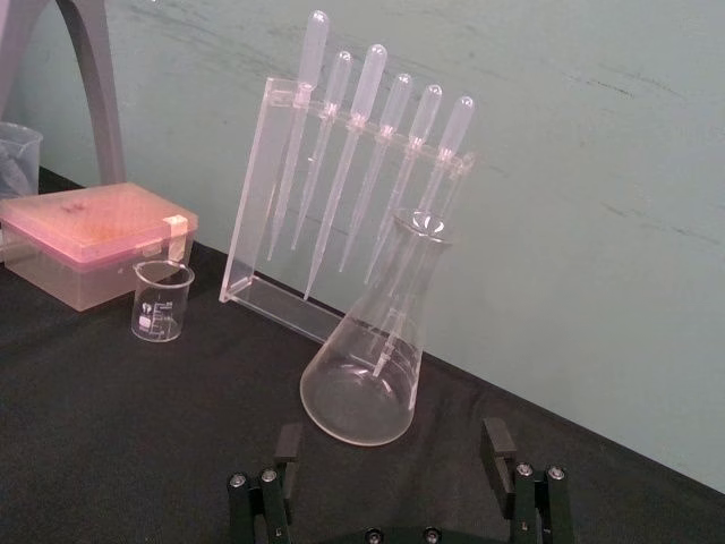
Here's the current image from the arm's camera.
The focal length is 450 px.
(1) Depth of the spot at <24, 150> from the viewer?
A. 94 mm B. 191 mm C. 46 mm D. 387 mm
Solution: D. 387 mm
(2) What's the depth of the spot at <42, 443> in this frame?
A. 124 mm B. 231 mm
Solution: B. 231 mm
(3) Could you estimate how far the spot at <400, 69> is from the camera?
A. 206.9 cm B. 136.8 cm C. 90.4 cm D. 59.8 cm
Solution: D. 59.8 cm
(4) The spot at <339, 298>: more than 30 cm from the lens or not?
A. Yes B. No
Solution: A. Yes
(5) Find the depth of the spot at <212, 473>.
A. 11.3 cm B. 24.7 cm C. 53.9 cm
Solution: B. 24.7 cm
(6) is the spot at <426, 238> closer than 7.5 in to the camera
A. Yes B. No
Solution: B. No
